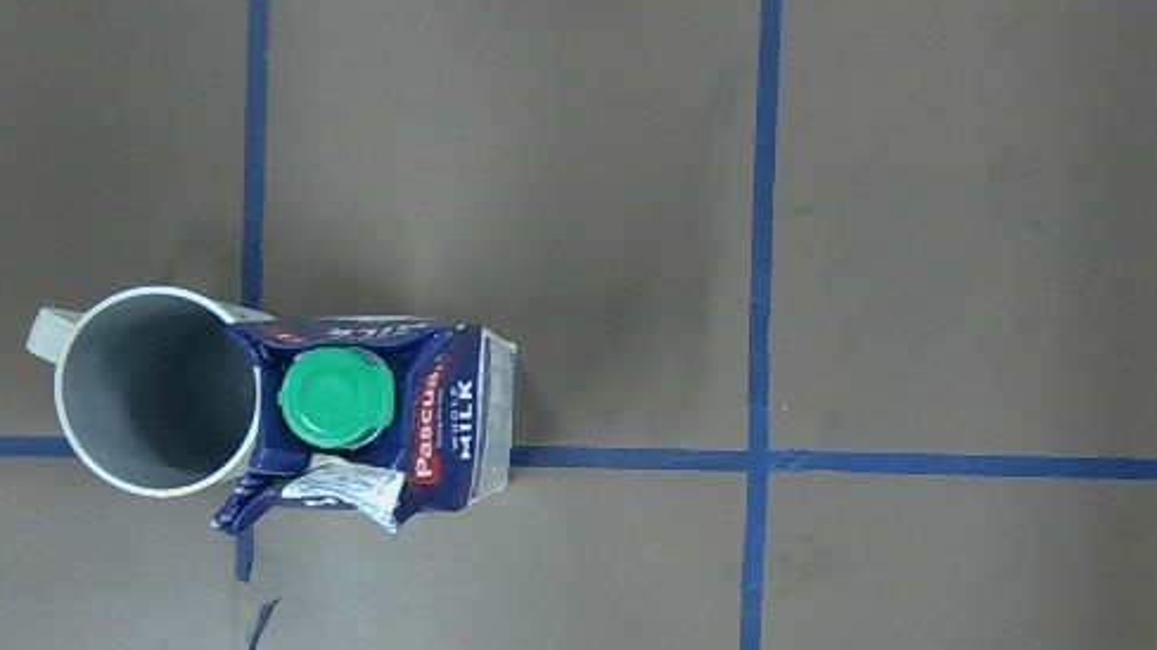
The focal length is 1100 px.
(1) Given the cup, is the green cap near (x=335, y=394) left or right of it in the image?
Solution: Right.
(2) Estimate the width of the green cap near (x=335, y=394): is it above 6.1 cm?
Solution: Nope.
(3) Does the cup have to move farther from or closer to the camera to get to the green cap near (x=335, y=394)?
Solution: Closer.
